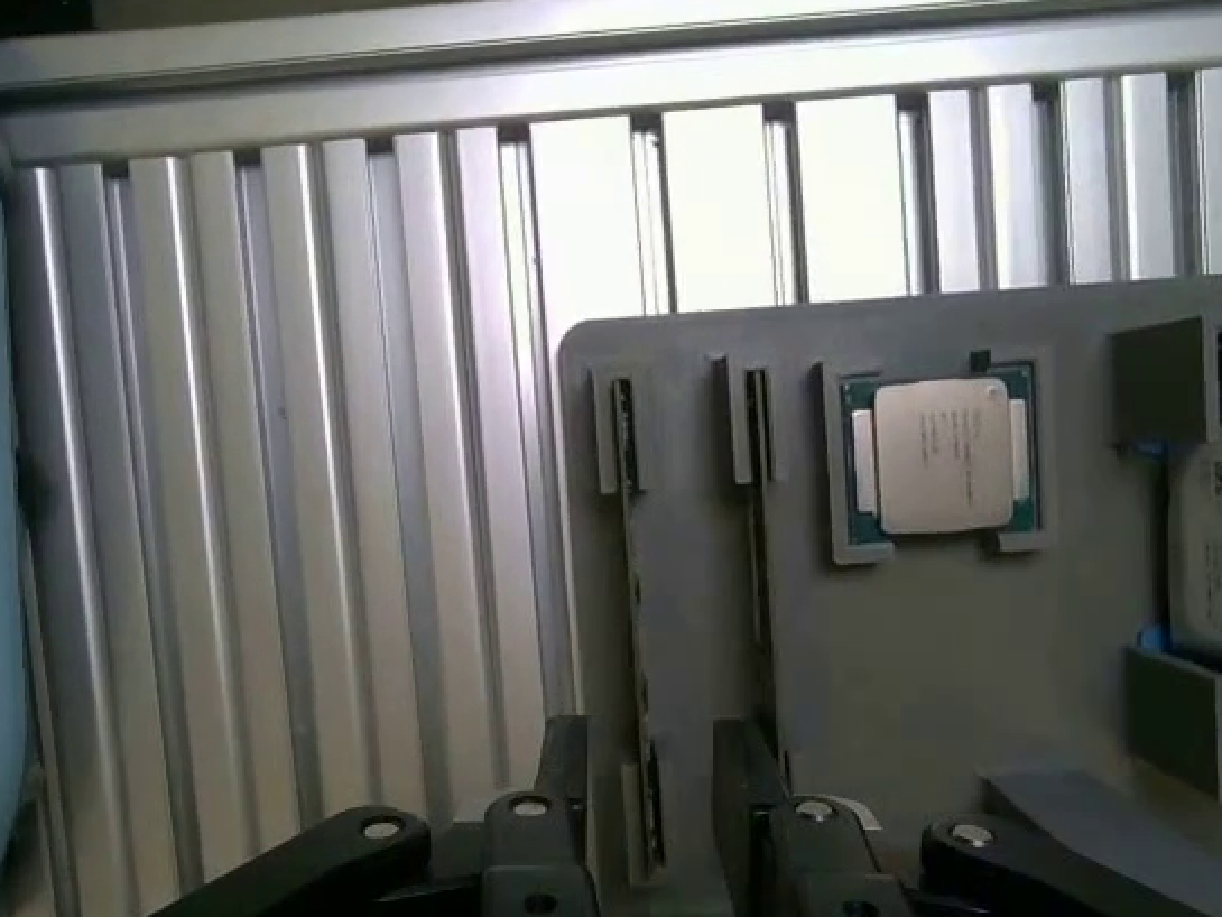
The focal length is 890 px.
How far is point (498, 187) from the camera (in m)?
0.263
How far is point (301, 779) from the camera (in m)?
0.271
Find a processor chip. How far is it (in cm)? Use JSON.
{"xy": [945, 431], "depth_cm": 24.3}
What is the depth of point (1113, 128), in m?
0.262
